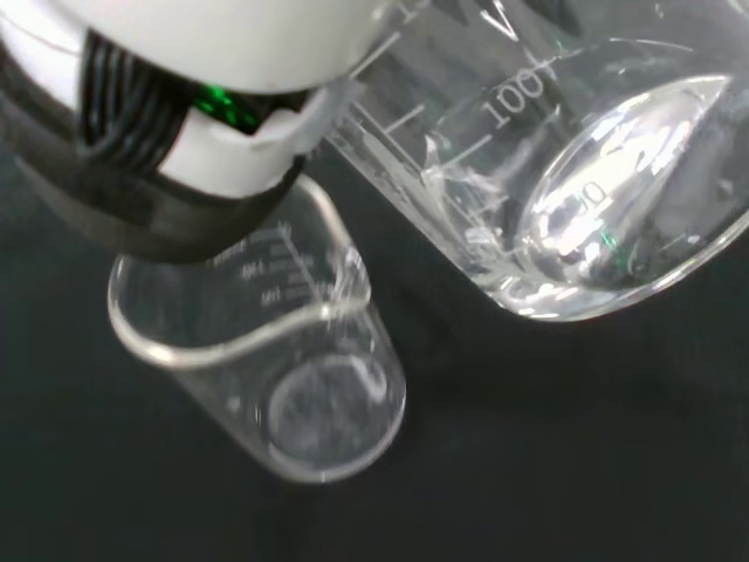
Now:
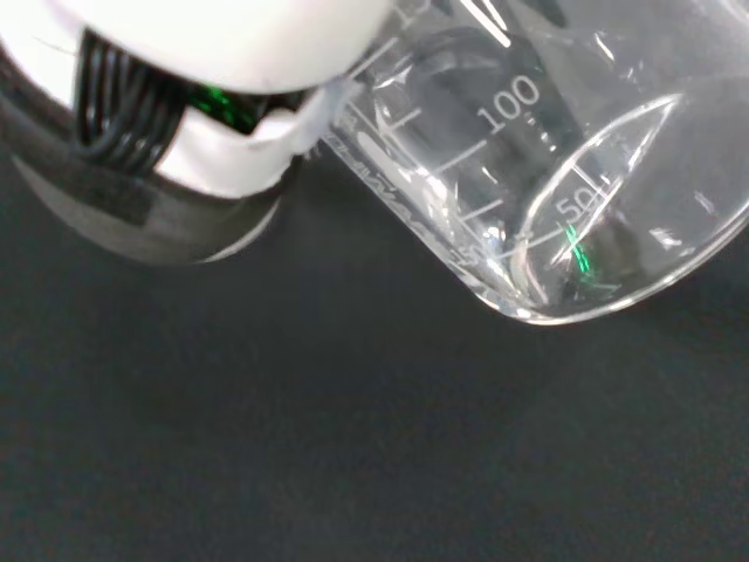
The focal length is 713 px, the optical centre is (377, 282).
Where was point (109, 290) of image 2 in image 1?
[266, 520]
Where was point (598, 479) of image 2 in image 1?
out of view
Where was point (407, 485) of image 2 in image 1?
out of view
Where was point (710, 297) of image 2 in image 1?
out of view
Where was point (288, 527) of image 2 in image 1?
out of view
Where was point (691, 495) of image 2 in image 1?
out of view
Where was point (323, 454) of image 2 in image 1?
out of view
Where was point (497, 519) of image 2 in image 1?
out of view
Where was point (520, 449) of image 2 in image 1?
out of view
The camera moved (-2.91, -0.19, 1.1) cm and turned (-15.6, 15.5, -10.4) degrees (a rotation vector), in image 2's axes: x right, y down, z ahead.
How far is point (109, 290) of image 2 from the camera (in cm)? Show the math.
In image 1: (266, 520)
Lens distortion: small
With the camera's turn undone = (266, 520) rotated by (15.6, -15.5, 10.4) degrees = (39, 286)
Parallax in x = 39 − 109 = -70 px
Pixels from centre = 39 − 377 = -338 px
Depth = (focal length × move right − pixels from centre × move ahead) / parallax = (713 × (-2.91) − (-338) × 1.1) / (-70) = (-2074.83 − (-371.8)) / (-70) = -1703.03 / (-70) = 24.3 cm
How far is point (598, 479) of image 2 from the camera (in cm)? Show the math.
In image 1: out of view, so can't triangulate
Depth ≈ 22.9 cm
